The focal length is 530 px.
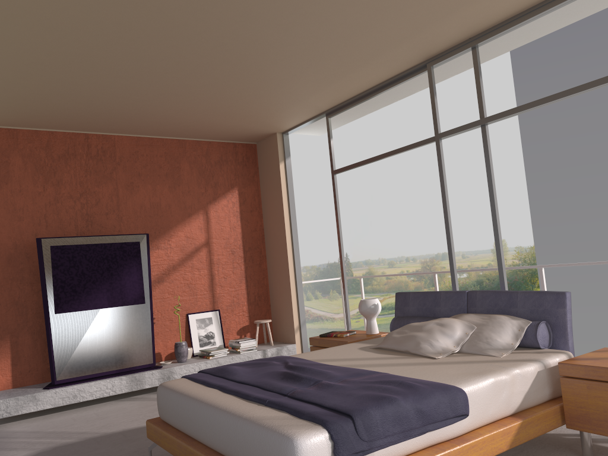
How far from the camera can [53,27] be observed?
380cm

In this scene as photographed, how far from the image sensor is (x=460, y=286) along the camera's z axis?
76.6 feet

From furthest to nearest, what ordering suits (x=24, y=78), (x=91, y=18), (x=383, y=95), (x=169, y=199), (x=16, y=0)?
(x=169, y=199), (x=383, y=95), (x=24, y=78), (x=91, y=18), (x=16, y=0)

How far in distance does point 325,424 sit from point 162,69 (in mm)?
3590

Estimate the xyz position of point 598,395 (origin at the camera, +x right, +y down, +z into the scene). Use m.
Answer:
(1.66, 0.94, 2.96)

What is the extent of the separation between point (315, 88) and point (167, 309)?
332 cm

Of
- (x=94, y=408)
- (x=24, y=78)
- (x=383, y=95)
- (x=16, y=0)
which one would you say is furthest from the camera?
(x=383, y=95)

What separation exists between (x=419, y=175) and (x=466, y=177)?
6.90 feet

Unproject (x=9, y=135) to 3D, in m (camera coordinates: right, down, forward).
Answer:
(-3.32, -1.05, 5.93)

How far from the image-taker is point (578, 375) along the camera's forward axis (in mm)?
3052

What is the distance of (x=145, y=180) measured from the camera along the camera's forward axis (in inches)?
266

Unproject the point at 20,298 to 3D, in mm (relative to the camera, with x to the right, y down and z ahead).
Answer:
(-3127, 776, 5807)

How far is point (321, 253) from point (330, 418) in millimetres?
21655

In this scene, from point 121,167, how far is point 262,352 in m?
2.94

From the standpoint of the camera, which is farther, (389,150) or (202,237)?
(389,150)

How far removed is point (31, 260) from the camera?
233 inches

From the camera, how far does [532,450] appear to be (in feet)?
10.8

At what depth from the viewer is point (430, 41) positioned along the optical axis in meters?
4.68

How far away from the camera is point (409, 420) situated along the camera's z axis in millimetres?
2519

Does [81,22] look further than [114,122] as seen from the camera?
No

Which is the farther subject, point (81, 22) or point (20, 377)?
point (20, 377)

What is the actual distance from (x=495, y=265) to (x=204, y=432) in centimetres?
2222

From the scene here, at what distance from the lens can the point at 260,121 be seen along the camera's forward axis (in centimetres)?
665
